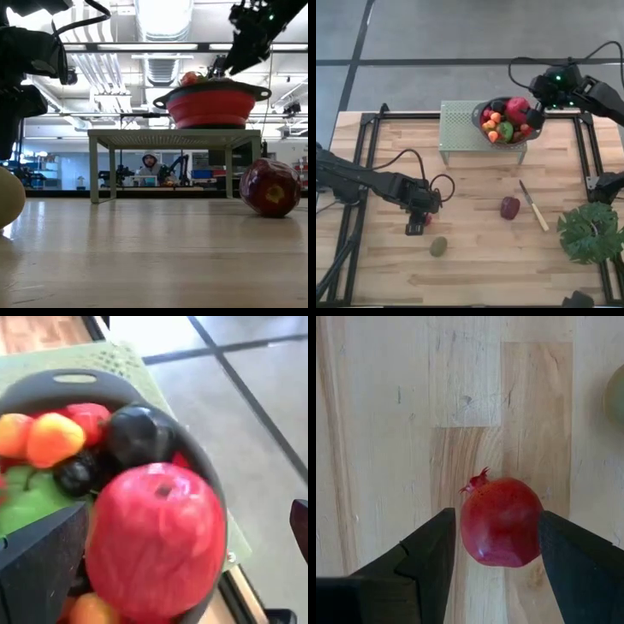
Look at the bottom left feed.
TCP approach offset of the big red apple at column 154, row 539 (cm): 1.8
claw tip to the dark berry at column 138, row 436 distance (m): 0.096
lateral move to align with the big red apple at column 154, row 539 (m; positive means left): +0.018
